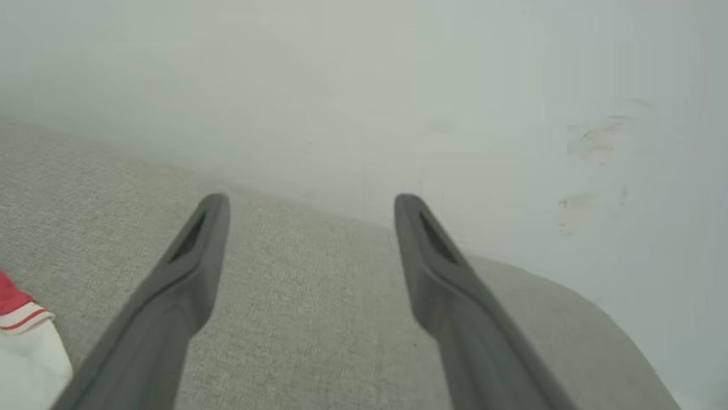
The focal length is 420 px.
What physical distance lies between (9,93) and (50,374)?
58.2 centimetres

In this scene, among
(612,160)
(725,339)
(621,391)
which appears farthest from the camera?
(725,339)

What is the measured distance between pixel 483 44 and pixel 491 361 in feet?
1.656

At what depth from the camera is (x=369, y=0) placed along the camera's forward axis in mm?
484

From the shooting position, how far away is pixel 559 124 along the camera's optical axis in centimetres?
55.5

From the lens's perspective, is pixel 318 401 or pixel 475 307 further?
pixel 318 401

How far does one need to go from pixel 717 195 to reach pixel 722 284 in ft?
0.516

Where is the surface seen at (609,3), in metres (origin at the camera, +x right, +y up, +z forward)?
(0.274, 0.226, 0.487)

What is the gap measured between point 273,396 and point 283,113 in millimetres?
404

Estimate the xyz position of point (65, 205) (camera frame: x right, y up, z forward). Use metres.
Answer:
(-0.224, -0.001, 0.284)

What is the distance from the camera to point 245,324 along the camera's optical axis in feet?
0.835

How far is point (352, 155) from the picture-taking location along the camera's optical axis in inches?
22.83

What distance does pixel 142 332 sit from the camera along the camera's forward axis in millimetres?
67

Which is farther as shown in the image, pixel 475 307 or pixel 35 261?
pixel 35 261

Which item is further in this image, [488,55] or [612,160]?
[612,160]

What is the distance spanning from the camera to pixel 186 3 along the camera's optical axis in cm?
48.5

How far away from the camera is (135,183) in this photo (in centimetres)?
34.5

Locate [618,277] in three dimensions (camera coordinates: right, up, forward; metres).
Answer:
(0.370, -0.106, 0.665)

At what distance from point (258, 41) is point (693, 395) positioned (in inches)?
36.09

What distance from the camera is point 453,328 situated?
0.078m

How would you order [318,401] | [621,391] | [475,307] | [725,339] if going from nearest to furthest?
[475,307]
[318,401]
[621,391]
[725,339]

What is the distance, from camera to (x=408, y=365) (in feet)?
0.910

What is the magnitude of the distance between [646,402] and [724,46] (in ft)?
1.383
